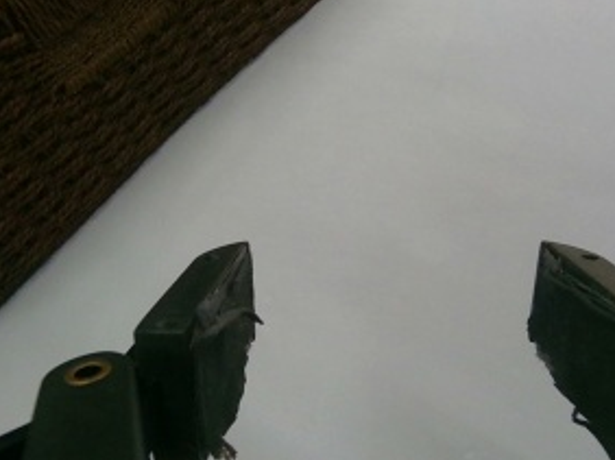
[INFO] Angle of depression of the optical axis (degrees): 49
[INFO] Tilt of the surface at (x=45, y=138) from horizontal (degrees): 89
